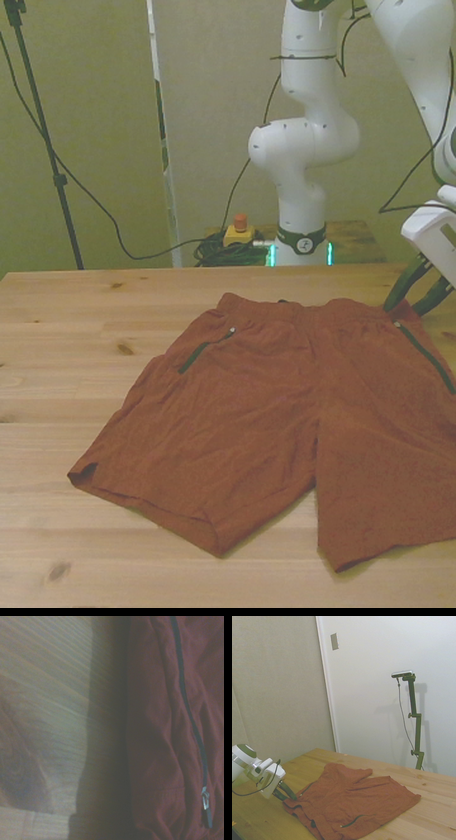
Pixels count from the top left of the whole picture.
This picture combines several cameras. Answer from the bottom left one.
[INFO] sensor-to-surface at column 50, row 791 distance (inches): 5
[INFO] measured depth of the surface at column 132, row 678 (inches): 6
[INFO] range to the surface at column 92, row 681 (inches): 6
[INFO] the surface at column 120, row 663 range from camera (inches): 6
